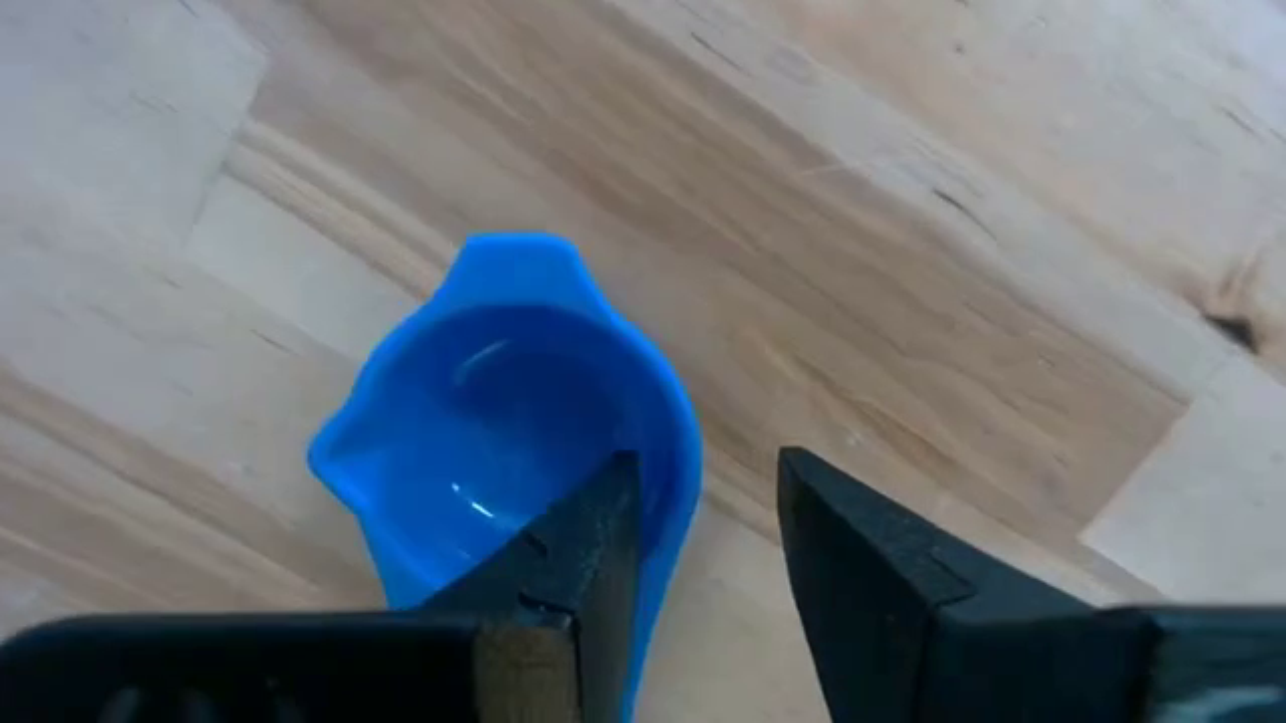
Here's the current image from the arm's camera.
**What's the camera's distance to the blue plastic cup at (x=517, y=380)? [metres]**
0.116

